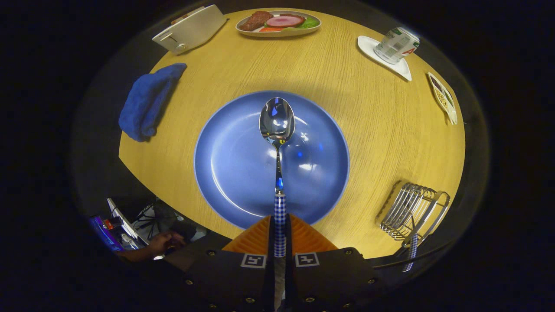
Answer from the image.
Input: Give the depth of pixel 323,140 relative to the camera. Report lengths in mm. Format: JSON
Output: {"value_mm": 177}
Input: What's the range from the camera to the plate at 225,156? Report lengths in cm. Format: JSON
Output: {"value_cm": 19.3}
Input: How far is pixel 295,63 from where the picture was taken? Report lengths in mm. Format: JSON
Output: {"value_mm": 182}
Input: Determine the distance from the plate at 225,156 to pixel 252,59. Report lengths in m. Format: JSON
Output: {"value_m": 0.205}
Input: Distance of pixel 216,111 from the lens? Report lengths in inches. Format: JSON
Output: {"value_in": 6.5}
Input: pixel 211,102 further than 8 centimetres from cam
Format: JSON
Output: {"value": true}
